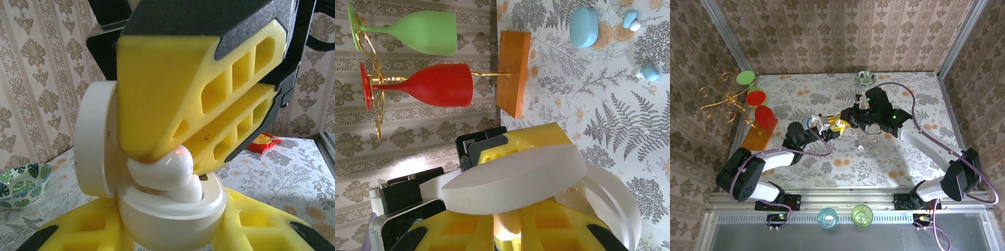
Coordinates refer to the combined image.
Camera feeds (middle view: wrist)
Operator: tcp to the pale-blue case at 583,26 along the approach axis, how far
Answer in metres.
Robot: 0.271
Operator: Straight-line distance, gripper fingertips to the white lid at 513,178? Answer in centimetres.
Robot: 4.5
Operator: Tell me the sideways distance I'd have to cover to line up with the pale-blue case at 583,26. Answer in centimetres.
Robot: right 12.2
